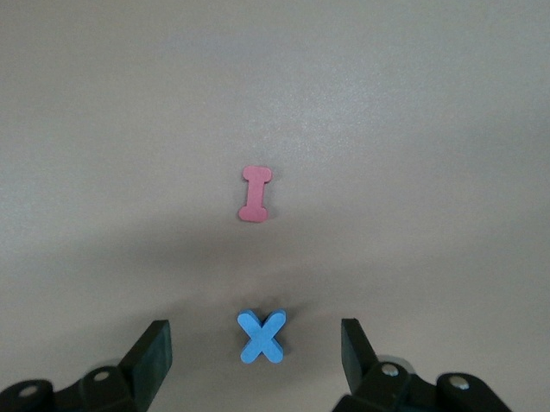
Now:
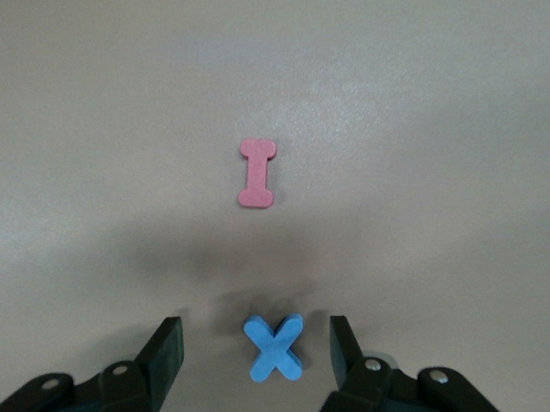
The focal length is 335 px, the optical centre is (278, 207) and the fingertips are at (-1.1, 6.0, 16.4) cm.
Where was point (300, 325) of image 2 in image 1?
[283, 318]
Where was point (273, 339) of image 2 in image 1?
[261, 329]
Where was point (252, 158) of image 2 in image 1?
[252, 181]
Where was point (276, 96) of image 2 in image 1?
[275, 130]
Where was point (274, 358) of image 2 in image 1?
[260, 344]
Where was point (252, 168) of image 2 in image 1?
[251, 190]
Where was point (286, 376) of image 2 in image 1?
[269, 359]
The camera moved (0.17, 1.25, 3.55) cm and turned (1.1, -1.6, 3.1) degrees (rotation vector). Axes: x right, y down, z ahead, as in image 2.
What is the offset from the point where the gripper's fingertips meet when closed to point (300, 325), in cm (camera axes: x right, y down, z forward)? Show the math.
Same point in image 1: (283, 318)
Lens distortion: small
Corrected for the turn = (283, 318) rotated by (-1.1, 1.6, -3.1) degrees = (299, 325)
Parallax in x = 299 - 300 = -1 px, too small to triangulate
Estimated depth ~ 16.2 cm
Right of the camera = (x - centre x) * depth / focal length = (300 - 278) * 16.2 / 335 = 1.1 cm
Down from the camera = (y - centre y) * depth / focal length = (325 - 207) * 16.2 / 335 = 5.7 cm
From the fingertips = (right, down, depth) - fingertips = (1.1, 5.7, 16.2) - (-1.1, 6.0, 16.4) = (2.2, -0.3, -0.2) cm
Between the fingers? maybe
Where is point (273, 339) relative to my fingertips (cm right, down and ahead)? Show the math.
Same point in image 1: (261, 329)
Lens distortion: small
Corrected for the turn = (261, 329) rotated by (-1.1, 1.6, -3.1) degrees = (277, 337)
Parallax in x = 277 - 273 = 4 px, too small to triangulate
Estimated depth ~ 16.3 cm
Right of the camera = (x - centre x) * depth / focal length = (273 - 278) * 16.3 / 335 = -0.2 cm
Down from the camera = (y - centre y) * depth / focal length = (339 - 207) * 16.3 / 335 = 6.4 cm
From the fingertips = (right, down, depth) - fingertips = (-0.2, 6.4, 16.3) - (-1.1, 6.0, 16.4) = (0.9, 0.4, -0.1) cm
Between the fingers? yes
